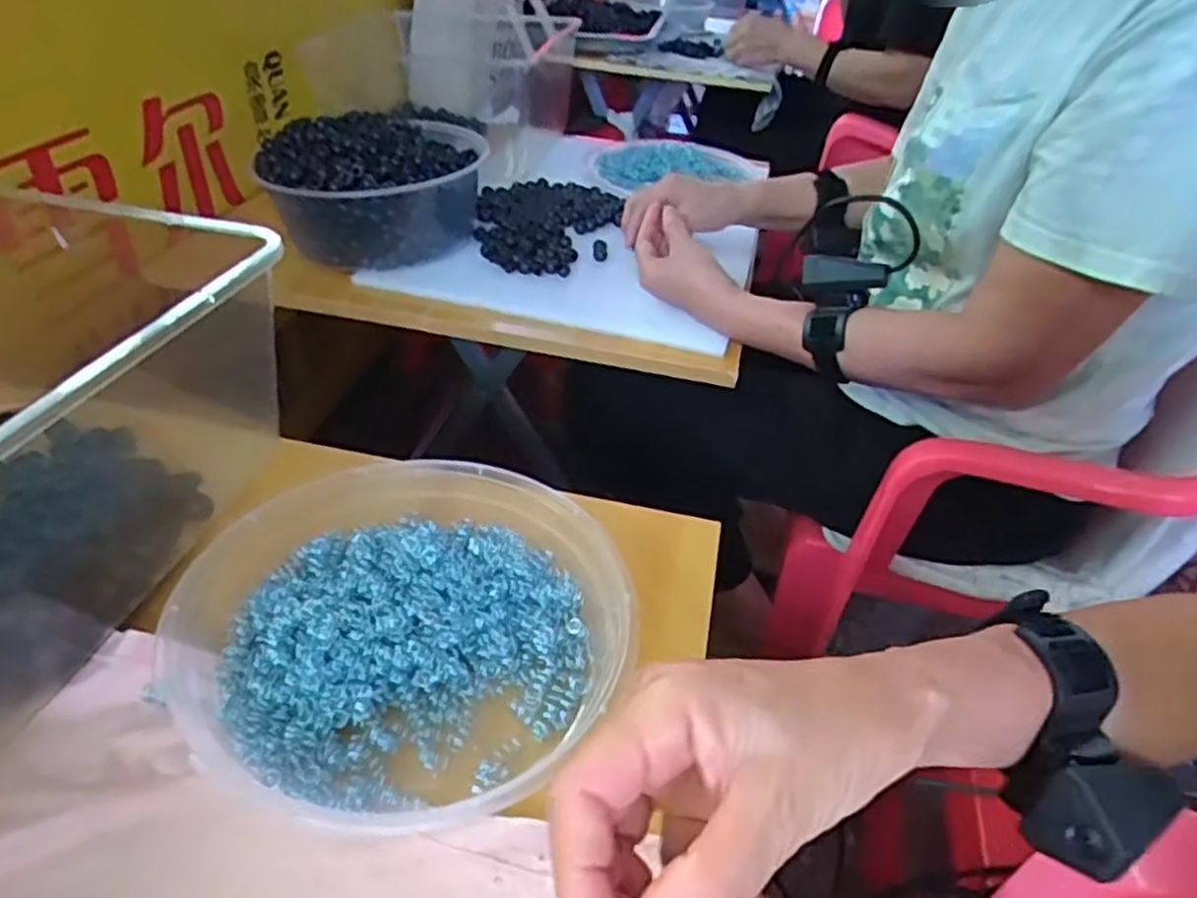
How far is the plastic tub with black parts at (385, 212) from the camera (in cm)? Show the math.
Edges: (262, 188), (486, 141)
Actual span ≈ 24.2 cm
Span in the image = √((486 - 262)² + (188 - 141)²) = 229 px
Focal length ≈ 760 px
Distance from the camera = focal length · actual span / span in the image = 760 · 24.2 / 229 = 80.3 cm
